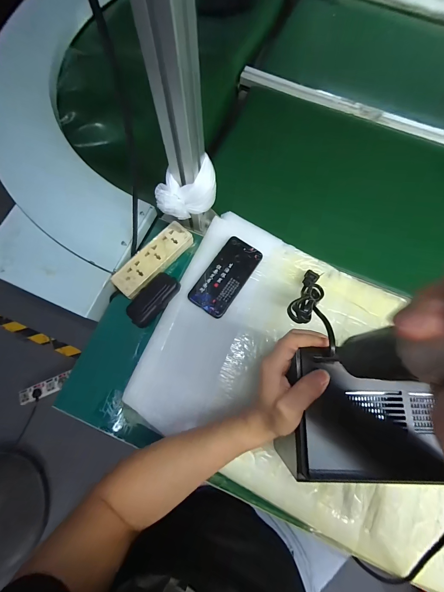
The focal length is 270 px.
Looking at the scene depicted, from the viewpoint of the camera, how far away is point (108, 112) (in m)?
0.81

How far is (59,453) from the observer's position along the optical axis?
1.26 m

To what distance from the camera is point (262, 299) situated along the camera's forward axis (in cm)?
49.8

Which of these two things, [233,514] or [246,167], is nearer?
[233,514]

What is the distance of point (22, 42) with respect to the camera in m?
0.62

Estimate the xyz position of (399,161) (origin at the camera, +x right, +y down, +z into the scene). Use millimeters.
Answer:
(430, -325, 646)

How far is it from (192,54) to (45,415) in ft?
4.68

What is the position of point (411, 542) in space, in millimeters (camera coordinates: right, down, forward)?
(290, 378, 409)

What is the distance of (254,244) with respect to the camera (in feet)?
1.74

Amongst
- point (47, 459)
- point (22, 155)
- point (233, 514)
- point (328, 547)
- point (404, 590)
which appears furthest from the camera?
point (47, 459)

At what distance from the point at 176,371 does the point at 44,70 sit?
80.3 centimetres

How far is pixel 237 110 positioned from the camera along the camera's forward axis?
718mm

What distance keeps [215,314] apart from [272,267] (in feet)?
0.47

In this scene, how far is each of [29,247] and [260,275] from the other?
46.5 cm

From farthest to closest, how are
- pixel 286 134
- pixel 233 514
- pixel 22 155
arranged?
1. pixel 286 134
2. pixel 22 155
3. pixel 233 514

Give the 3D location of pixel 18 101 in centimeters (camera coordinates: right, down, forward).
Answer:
(-47.2, -45.2, 61.8)

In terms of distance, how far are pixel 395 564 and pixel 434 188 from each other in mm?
725

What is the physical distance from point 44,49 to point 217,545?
1.10 m

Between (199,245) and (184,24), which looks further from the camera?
(199,245)

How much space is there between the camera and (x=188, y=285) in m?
0.50

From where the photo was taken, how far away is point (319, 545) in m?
0.51

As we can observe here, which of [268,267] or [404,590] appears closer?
[268,267]

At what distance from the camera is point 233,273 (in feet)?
1.66
